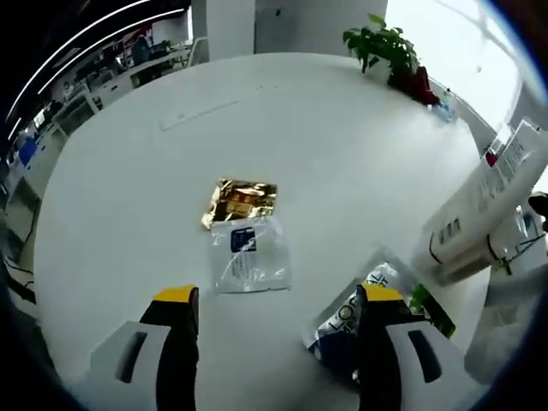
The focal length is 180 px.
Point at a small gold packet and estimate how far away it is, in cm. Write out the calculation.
Location: (236, 199)
Opposite edges: (210, 203), (272, 210)
Size in pixels = √((272 - 210)² + (210 - 203)²) = 62 px
Physical size ≈ 6.4 cm
Distance from the camera = focal length × physical size / size in pixels = 180 × 6.4 / 62 = 18.6 cm
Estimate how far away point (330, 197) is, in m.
0.188
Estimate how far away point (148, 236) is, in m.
0.150
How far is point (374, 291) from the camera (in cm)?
8.3
